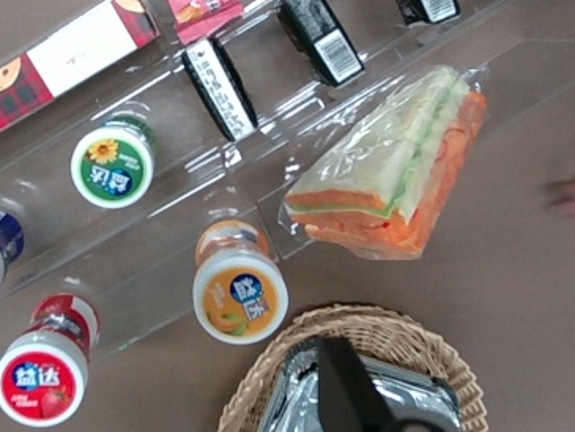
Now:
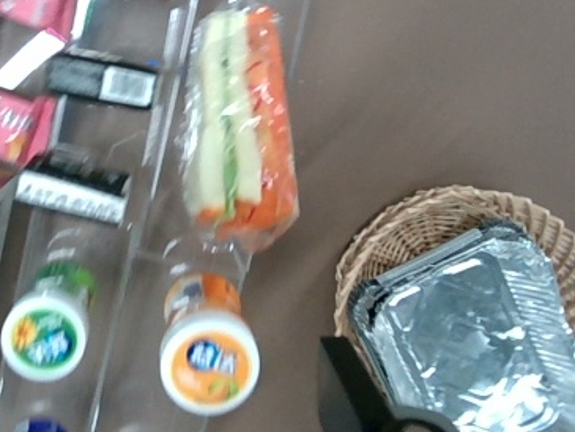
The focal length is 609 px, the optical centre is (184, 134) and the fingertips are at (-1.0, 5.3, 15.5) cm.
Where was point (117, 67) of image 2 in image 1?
[342, 35]
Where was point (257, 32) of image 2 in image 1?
[470, 108]
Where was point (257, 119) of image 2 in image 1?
[436, 166]
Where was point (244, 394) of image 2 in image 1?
[242, 341]
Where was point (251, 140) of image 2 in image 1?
[426, 177]
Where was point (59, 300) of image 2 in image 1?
[148, 153]
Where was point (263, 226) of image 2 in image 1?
[386, 243]
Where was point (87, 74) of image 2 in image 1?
[320, 20]
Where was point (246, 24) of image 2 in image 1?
[466, 96]
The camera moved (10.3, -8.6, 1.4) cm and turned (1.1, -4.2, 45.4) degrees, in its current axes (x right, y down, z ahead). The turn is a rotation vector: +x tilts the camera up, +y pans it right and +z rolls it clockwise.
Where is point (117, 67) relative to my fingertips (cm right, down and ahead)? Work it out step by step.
Match in image 1: (342, 35)
Lens distortion: small
Without the rotation = (342, 35) rotated by (-1.1, 4.2, -45.4) degrees = (270, -56)
Shift in x = 270 - 117 = 153 px
Pixels from centre = 270 - 184 = 86 px
Depth = (focal length * move right - pixels from centre * move ahead) / shift = (609 * 10.3 - 86 * 1.4) / 153 = (6272.7 - 120.4) / 153 = 6152.3 / 153 = 40.2 cm
Right of the camera = (x - centre x) * depth / focal length = (117 - 184) * 40.2 / 609 = -4.4 cm
Down from the camera = (y - centre y) * depth / focal length = (67 - 134) * 40.2 / 609 = -4.4 cm
From the fingertips = (right, down, depth) - fingertips = (-4.4, -4.4, 40.2) - (-1.0, 5.3, 15.5) = (-3.4, -9.7, 24.7) cm
If I closed now, would that point be between the fingertips? no
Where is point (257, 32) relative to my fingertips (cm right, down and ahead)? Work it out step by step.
Match in image 1: (470, 108)
Lens distortion: small
Without the rotation = (470, 108) rotated by (-1.1, 4.2, -45.4) degrees = (417, -101)
Shift in x = 417 - 257 = 160 px
Pixels from centre = 417 - 184 = 233 px
Depth = (focal length * move right - pixels from centre * move ahead) / shift = (609 * 10.3 - 233 * 1.4) / 160 = (6272.7 - 326.2) / 160 = 5946.5 / 160 = 37.2 cm
Right of the camera = (x - centre x) * depth / focal length = (257 - 184) * 37.2 / 609 = 4.5 cm
Down from the camera = (y - centre y) * depth / focal length = (32 - 134) * 37.2 / 609 = -6.2 cm
From the fingertips = (right, down, depth) - fingertips = (4.5, -6.2, 37.2) - (-1.0, 5.3, 15.5) = (5.5, -11.5, 21.7) cm
If I closed now, would that point be between the fingertips? no
